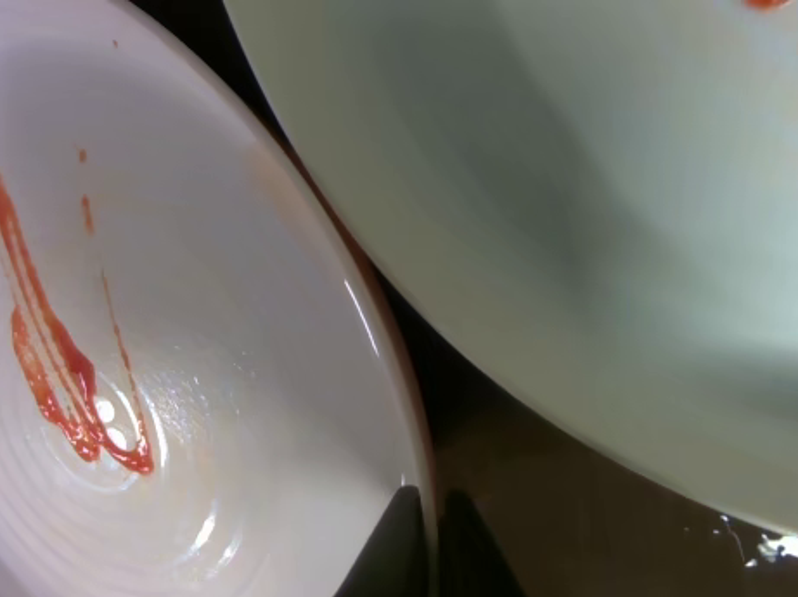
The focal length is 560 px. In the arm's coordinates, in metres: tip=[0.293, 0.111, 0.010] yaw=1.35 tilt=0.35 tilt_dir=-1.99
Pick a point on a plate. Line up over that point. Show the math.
Plate: at (153, 438)
Where the gripper would land: (459, 459)
Error right in the picture: about -0.067 m
Error up in the picture: about -0.004 m
Picture right, in the arm's axes = (cos(yaw), sin(yaw)) = (cos(1.35), sin(1.35)) = (0.219, 0.976)
Picture up, in the arm's axes = (-sin(yaw), cos(yaw)) = (-0.976, 0.219)
Move = error right * picture right + error up * picture up = -0.067 * (0.219, 0.976) + (-0.004) * (-0.976, 0.219) = (-0.011, -0.066) m
Goal = tip + move = (0.293, 0.111) + (-0.011, -0.066) = (0.282, 0.045) m
Distance to move = sqrt((-0.011)^2 + (-0.066)^2) = 0.067 m
Lined up before the move (within 0.02 m)? 0.067 >= 0.02, so no
